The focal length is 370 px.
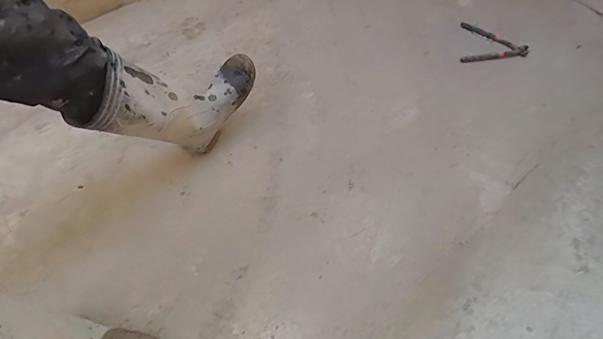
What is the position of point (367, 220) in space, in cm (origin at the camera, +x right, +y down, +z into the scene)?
(14.6, 11.2, 81.2)

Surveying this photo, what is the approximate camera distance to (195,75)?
3.625ft

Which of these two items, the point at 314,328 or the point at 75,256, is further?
the point at 75,256

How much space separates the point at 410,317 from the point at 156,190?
0.616m

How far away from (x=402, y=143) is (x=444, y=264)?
12.13 inches

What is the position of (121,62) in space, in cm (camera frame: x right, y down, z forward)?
(-31.2, -18.6, 64.2)

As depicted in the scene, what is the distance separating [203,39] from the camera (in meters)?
1.191

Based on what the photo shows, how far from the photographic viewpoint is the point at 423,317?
684 mm

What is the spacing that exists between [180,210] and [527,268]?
74.6 cm

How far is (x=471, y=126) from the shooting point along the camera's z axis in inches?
38.22

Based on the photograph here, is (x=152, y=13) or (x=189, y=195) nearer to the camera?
(x=189, y=195)

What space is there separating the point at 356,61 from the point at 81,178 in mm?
844

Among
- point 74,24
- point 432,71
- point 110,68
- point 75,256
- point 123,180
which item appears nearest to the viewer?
point 74,24

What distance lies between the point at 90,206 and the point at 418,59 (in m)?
1.011

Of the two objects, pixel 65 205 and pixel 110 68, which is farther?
pixel 65 205

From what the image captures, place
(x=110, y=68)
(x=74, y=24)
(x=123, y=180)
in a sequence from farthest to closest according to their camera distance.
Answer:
(x=123, y=180), (x=110, y=68), (x=74, y=24)

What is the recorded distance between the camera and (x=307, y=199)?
0.849m

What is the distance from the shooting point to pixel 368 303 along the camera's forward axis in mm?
709

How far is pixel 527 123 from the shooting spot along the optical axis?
3.343 ft

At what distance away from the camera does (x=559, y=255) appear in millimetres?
763

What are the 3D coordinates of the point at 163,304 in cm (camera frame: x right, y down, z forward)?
(-27.0, 26.4, 72.9)

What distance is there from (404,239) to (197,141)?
20.24 inches

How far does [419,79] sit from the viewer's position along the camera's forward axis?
3.744 ft
